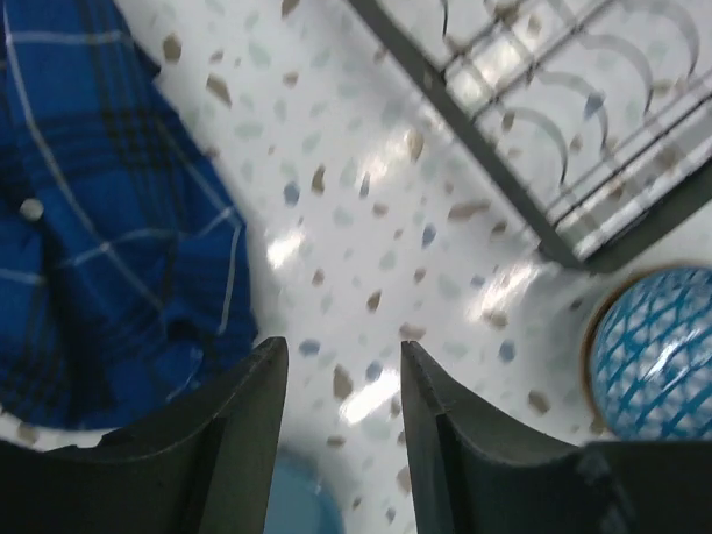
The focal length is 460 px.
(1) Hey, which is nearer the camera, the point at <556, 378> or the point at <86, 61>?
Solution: The point at <86, 61>.
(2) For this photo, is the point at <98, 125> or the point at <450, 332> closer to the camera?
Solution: The point at <98, 125>.
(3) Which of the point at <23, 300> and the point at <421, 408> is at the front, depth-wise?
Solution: The point at <421, 408>.
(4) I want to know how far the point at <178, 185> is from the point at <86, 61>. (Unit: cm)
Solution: 8.4 cm.
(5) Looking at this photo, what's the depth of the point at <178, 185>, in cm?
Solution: 29.8 cm.
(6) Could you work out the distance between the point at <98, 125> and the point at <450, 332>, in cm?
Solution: 26.5 cm.
